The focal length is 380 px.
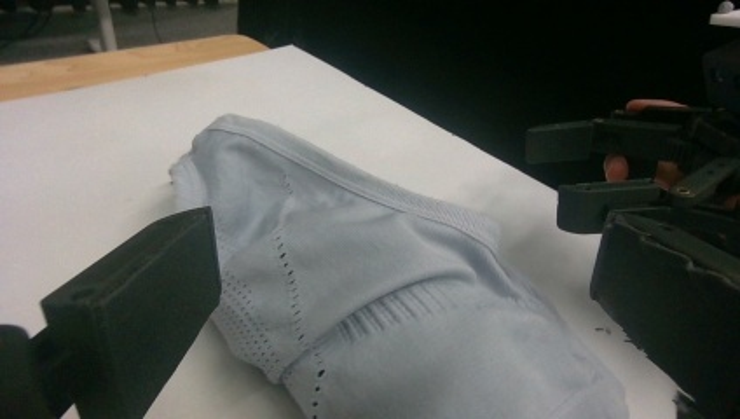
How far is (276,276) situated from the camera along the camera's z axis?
0.170 metres

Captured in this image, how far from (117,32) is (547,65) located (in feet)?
6.276

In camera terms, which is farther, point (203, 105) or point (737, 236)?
point (203, 105)

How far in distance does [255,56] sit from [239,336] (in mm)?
380

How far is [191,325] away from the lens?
72 mm

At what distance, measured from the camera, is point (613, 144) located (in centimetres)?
23.9

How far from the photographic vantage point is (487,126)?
73.4 cm

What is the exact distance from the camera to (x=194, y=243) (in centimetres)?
7.3

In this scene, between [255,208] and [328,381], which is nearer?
[328,381]

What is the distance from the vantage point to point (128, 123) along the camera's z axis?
0.306m

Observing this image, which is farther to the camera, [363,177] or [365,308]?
[363,177]

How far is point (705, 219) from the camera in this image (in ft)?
0.511

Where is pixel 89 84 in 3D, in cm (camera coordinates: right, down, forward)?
(-27.3, -12.3, 36.6)

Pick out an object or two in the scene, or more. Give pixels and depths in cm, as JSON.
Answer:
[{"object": "fabric", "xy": [384, 288], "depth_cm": 15.5}]

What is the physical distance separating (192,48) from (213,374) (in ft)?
1.418

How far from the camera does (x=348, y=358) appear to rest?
14.9cm

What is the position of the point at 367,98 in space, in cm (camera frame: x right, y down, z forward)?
(-0.3, -13.0, 43.9)

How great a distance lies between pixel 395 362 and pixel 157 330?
0.102 m
